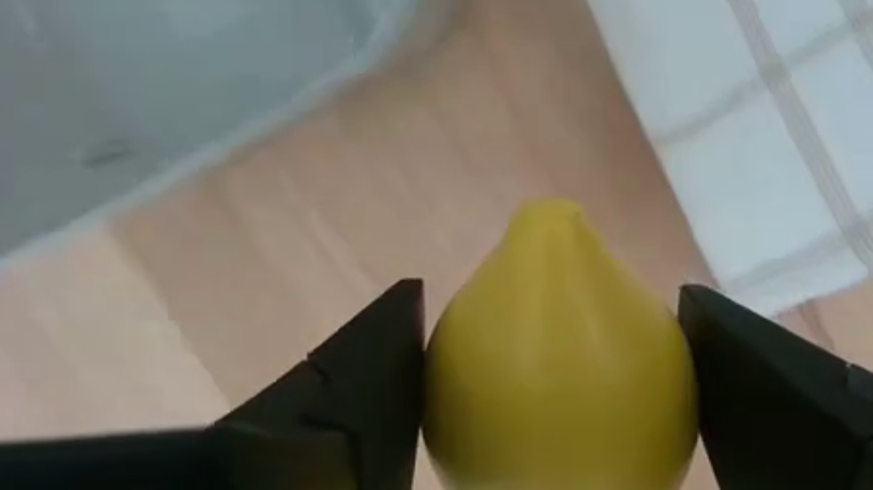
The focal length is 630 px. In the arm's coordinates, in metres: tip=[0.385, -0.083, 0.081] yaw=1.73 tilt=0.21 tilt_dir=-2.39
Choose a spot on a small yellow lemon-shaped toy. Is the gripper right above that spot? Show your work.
Small yellow lemon-shaped toy: pixel (559, 377)
Spot straight below the gripper: (570, 319)
Offset right in the image ≈ 0.000 m
Offset up in the image ≈ 0.004 m
Image right, in the arm's axes = (cos(yaw), sin(yaw)) = (cos(1.73), sin(1.73)) = (-0.159, 0.987)
Image up, in the arm's axes = (-sin(yaw), cos(yaw)) = (-0.987, -0.159)
Move = offset right × image right + offset up × image up = 0.000 × (-0.159, 0.987) + 0.004 × (-0.987, -0.159) = (-0.004, -0.001) m
Target = tip + move = (0.385, -0.083) + (-0.004, -0.001) = (0.381, -0.084) m
Length of the move = √((-0.004)² + (-0.001)²) = 0.004 m
Lined up (within 0.02 m)? 0.004 < 0.02, so yes
